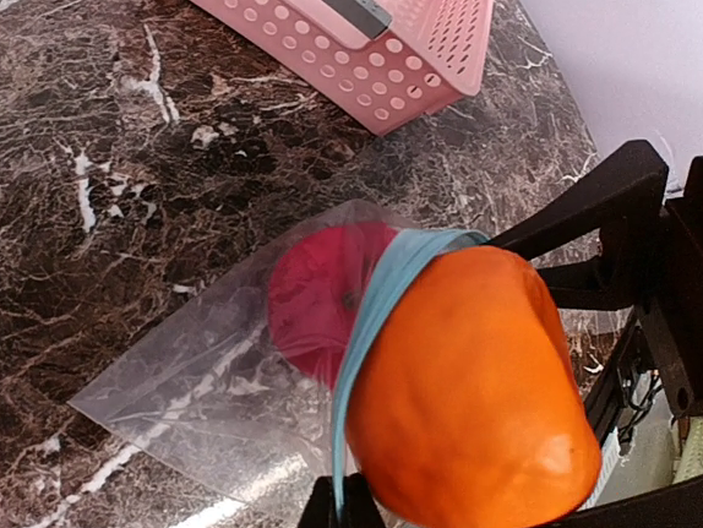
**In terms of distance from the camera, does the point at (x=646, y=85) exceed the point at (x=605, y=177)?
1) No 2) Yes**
2

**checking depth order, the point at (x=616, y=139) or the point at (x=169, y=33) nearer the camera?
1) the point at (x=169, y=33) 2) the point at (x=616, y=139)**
1

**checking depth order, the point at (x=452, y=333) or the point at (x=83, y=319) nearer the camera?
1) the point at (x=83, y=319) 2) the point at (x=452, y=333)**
2

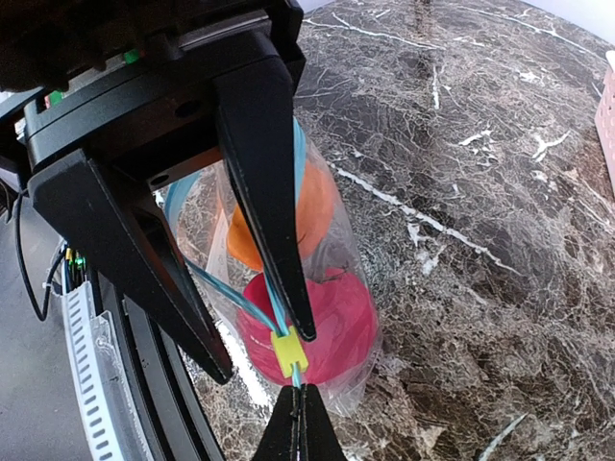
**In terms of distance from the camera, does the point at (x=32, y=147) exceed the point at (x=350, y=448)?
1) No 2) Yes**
1

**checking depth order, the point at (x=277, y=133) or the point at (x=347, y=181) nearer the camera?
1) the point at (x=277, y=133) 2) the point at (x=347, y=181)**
1

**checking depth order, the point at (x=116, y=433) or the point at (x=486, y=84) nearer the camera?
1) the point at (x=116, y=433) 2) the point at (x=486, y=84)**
1

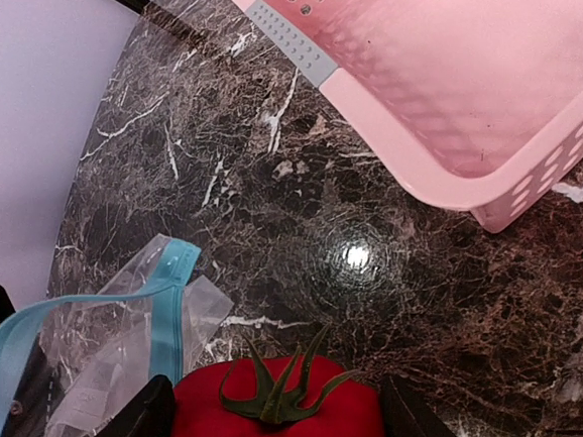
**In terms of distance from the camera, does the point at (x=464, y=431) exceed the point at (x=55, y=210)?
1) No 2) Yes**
1

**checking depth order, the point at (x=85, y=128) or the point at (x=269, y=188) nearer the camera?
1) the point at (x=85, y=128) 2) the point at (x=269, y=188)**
2

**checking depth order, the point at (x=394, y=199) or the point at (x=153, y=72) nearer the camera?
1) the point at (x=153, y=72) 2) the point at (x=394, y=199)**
2

